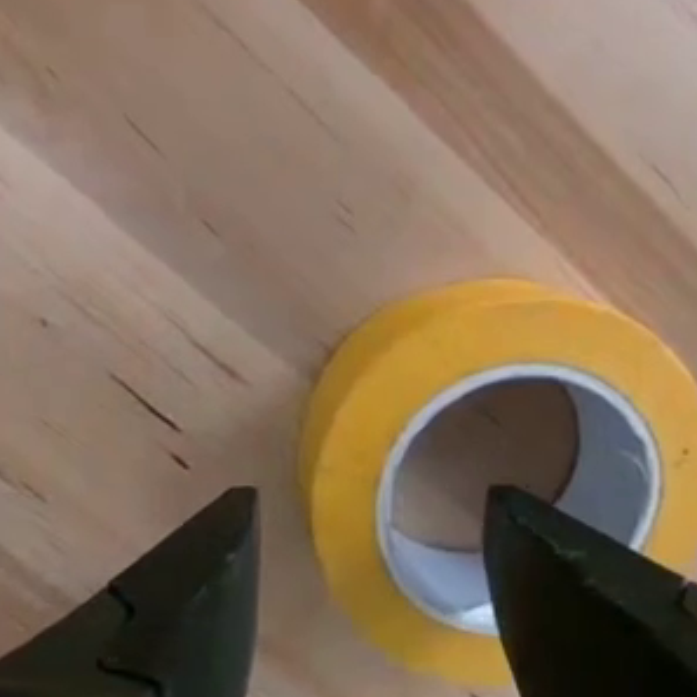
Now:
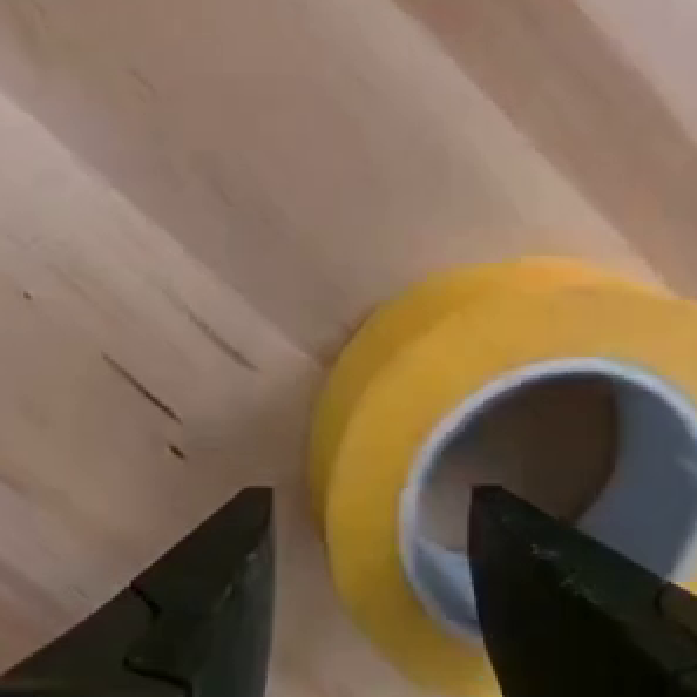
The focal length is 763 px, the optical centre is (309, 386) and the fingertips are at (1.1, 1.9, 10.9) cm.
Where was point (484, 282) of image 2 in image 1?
[448, 300]
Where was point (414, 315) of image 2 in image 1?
[387, 330]
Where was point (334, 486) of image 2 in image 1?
[318, 486]
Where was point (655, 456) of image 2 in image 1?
[605, 450]
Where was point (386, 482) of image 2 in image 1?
[364, 480]
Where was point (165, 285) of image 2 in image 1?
[166, 310]
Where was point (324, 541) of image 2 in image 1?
[312, 538]
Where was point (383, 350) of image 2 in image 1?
[361, 362]
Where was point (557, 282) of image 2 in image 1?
[511, 299]
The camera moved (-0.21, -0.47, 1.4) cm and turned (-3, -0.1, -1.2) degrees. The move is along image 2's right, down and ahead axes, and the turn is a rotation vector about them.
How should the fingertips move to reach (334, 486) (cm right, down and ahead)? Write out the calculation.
In image 1: (318, 486)
Lens distortion: small
Corrected for the turn = (318, 486) rotated by (3, 0.1, 1.2) degrees = (318, 446)
Disparity in y = 446 - 486 = -40 px
Pixels from centre = 446 - 386 = 60 px
Depth = (focal length * move down - pixels from centre * move ahead) / disparity = (763 * (-0.47) - 60 * 1.4) / (-40) = (-358.61 - 84) / (-40) = -442.61 / (-40) = 11.1 cm
Right of the camera = (x - centre x) * depth / focal length = (334 - 309) * 11.1 / 763 = 0.4 cm
Down from the camera = (y - centre y) * depth / focal length = (486 - 386) * 11.1 / 763 = 1.5 cm
From the fingertips = (right, down, depth) - fingertips = (0.4, 1.5, 11.1) - (1.1, 1.9, 10.9) = (-0.7, -0.4, 0.2) cm
Between the fingers? yes
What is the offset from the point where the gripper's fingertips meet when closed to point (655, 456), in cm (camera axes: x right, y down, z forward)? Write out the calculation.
In image 1: (605, 450)
Lens distortion: small
Corrected for the turn = (605, 450) rotated by (3, 0.1, 1.2) degrees = (605, 416)
Disparity in x = 605 - 655 = -50 px
Pixels from centre = 605 - 309 = 296 px
Depth = (focal length * move right - pixels from centre * move ahead) / disparity = (763 * (-0.21) - 296 * 1.4) / (-50) = (-160.23 - 414.4) / (-50) = -574.63 / (-50) = 11.5 cm
Right of the camera = (x - centre x) * depth / focal length = (655 - 309) * 11.5 / 763 = 5.2 cm
Down from the camera = (y - centre y) * depth / focal length = (456 - 386) * 11.5 / 763 = 1.1 cm
From the fingertips = (right, down, depth) - fingertips = (5.2, 1.1, 11.5) - (1.1, 1.9, 10.9) = (4.1, -0.8, 0.6) cm
Between the fingers? maybe
